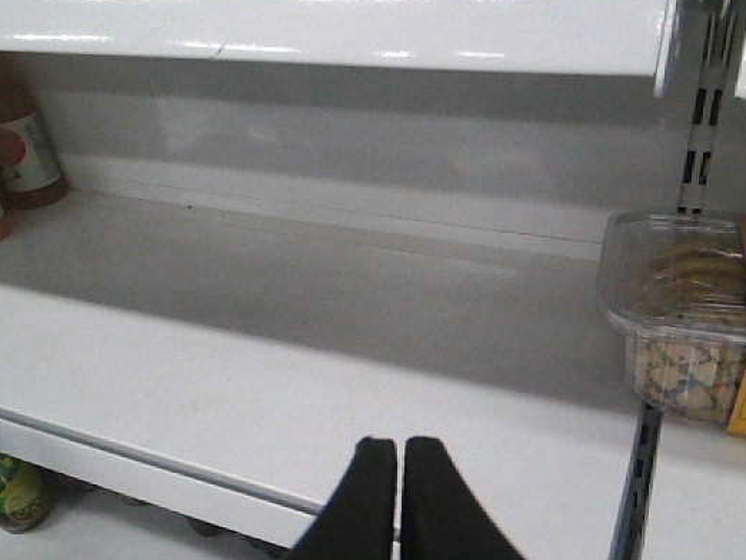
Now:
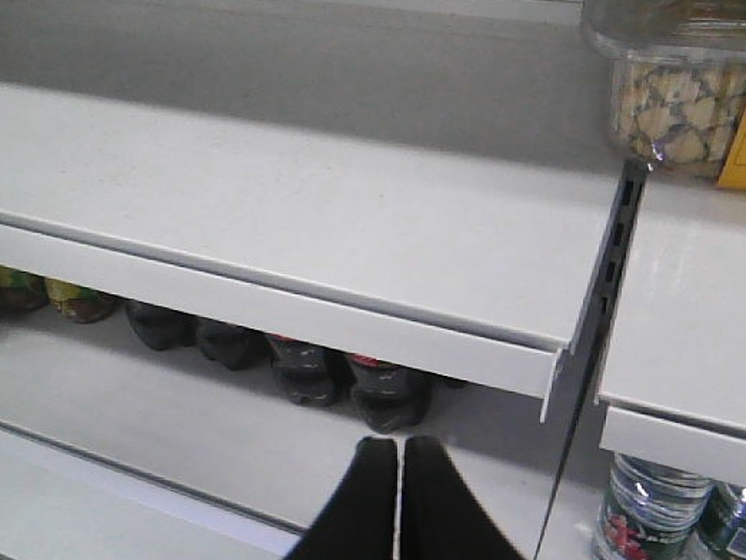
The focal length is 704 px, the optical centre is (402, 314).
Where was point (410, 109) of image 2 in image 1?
[450, 340]
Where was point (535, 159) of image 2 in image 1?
[561, 394]
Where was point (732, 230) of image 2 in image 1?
[741, 477]
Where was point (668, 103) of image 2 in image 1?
[675, 363]
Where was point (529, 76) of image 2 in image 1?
[554, 309]
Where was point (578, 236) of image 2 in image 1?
[602, 477]
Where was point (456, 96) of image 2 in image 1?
[490, 328]
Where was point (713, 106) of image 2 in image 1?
[716, 368]
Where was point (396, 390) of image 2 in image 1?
out of view
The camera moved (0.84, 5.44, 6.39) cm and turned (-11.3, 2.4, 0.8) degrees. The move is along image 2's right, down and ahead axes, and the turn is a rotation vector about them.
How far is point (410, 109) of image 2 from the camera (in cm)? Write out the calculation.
Match in image 1: (450, 340)
Lens distortion: small
With the camera's turn undone = (450, 340) rotated by (11.3, -2.4, -0.8) degrees = (420, 200)
Shift in y = 200 - 109 = 91 px
Pixels from centre = 200 - 314 = -114 px
Depth = (focal length * move down - pixels from centre * move ahead) / shift = (704 * 5.44 - (-114) * 6.39) / 91 = (3829.76 - (-728.46)) / 91 = 4558.22 / 91 = 50.1 cm
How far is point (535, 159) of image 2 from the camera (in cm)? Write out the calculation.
Match in image 1: (561, 394)
Lens distortion: small
With the camera's turn undone = (561, 394) rotated by (11.3, -2.4, -0.8) degrees = (530, 253)
Shift in y = 253 - 159 = 94 px
Pixels from centre = 253 - 314 = -61 px
Depth = (focal length * move down - pixels from centre * move ahead) / shift = (704 * 5.44 - (-61) * 6.39) / 94 = (3829.76 - (-389.79)) / 94 = 4219.55 / 94 = 44.9 cm
